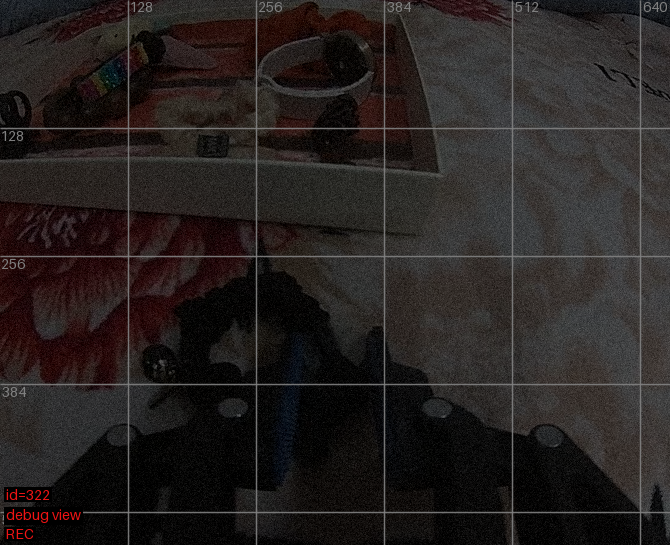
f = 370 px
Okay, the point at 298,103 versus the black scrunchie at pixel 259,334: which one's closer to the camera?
The black scrunchie at pixel 259,334.
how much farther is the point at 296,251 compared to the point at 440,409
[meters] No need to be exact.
0.08 m.
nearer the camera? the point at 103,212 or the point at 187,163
The point at 187,163.
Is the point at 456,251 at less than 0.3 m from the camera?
Yes.
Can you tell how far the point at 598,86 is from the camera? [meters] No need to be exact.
0.28 m.
